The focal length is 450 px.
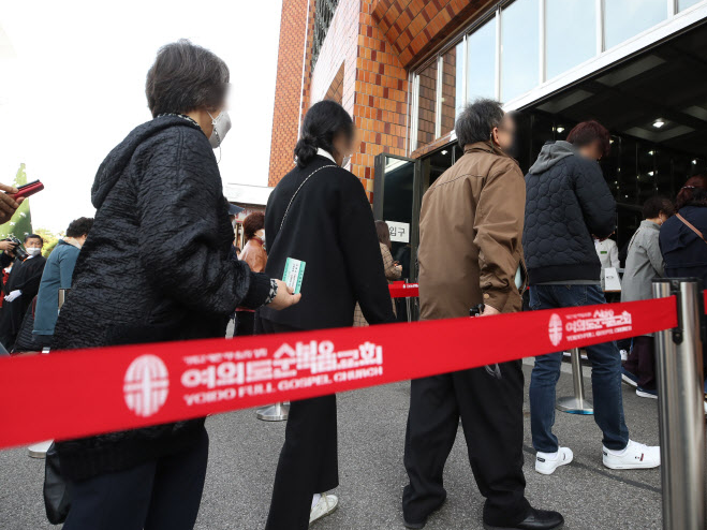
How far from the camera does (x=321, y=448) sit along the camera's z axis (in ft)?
5.82

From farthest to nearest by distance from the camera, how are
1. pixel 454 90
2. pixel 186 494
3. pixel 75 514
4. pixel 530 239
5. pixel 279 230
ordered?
pixel 454 90 > pixel 530 239 > pixel 279 230 > pixel 186 494 > pixel 75 514

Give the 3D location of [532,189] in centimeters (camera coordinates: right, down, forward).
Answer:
(108, -46, 271)

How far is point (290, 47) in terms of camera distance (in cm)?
3068

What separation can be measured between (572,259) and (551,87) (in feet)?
14.3

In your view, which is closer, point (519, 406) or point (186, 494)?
point (186, 494)

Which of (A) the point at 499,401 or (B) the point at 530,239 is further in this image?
(B) the point at 530,239

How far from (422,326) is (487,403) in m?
1.22

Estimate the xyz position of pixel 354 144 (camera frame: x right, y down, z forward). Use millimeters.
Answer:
(5, -554, 2073)

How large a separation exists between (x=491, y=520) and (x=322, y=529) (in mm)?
741

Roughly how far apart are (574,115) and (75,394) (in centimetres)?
841

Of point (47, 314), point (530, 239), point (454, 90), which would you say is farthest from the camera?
point (454, 90)

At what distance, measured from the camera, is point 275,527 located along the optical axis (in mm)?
1710

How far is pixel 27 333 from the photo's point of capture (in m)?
4.04

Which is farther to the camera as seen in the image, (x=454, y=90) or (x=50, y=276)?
(x=454, y=90)

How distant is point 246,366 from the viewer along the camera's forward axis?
741 mm

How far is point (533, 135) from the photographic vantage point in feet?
22.3

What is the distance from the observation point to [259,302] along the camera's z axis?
119 cm

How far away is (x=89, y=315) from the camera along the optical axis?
102 centimetres

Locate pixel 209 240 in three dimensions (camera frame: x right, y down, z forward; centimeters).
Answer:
(-34, -6, 107)

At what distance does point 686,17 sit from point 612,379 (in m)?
4.02

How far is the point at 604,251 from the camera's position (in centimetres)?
658

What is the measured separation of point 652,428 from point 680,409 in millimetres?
2359
